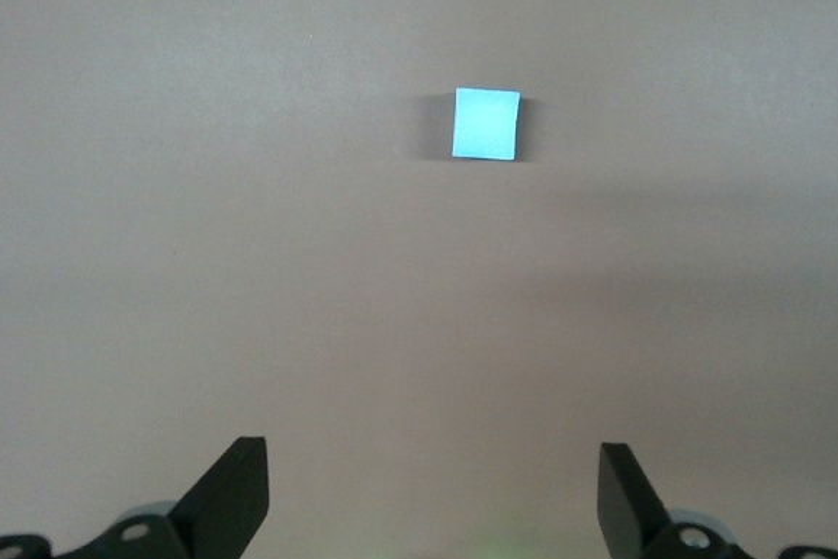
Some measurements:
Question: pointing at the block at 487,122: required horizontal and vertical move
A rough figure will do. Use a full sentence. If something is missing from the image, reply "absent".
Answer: In its own frame, the gripper should go toward the block at 487,122 by 3cm right and 16cm up.

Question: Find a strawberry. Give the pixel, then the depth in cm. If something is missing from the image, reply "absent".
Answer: absent

